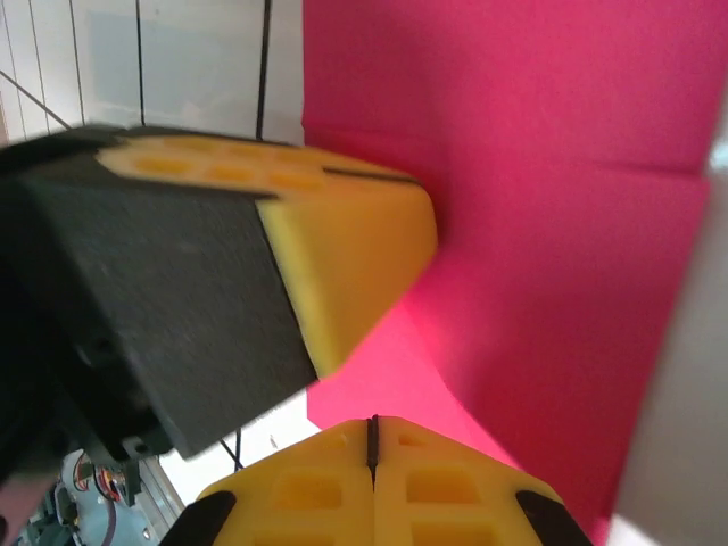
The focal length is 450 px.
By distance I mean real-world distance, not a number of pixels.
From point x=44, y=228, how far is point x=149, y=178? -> 17 mm
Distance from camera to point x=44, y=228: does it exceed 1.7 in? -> yep
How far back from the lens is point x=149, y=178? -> 73 mm
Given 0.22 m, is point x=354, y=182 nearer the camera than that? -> yep
